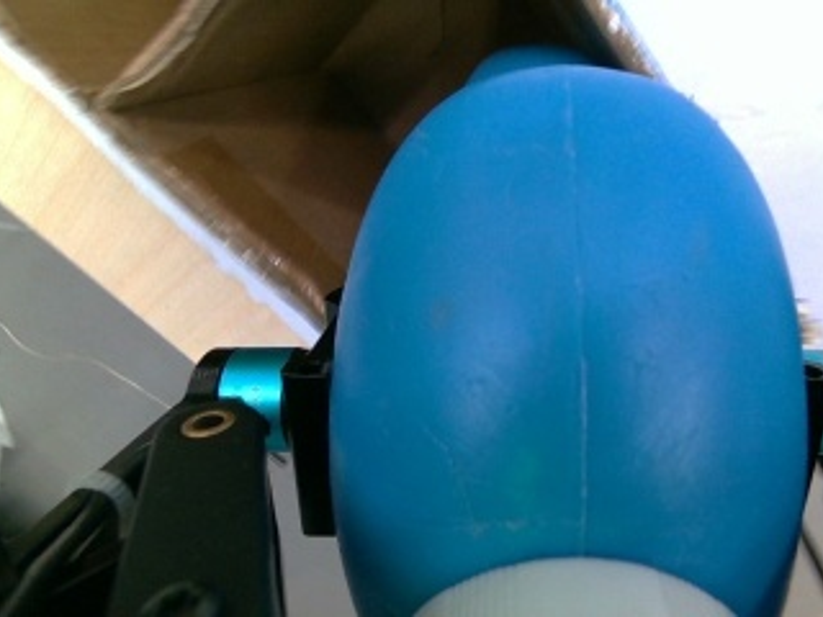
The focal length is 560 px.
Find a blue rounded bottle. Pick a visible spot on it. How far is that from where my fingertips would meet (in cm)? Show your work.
Where the fingertips would meet: pixel (531, 345), depth ≈ 11.4 cm
Blue rounded bottle: pixel (569, 348), depth ≈ 6.6 cm
Ahead = object depth - fingertip depth = 6.6 - 11.4 = -4.8 cm
Right of the fingertips ≈ 0.1 cm
Down from the fingertips ≈ -0.3 cm
Total distance = √(ahead² + right² + down²) = √((-4.8)² + 0.1² + (-0.3)²) = 4.8 cm
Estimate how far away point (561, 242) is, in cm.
6.9
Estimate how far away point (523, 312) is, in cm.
6.7
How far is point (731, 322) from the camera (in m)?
0.068
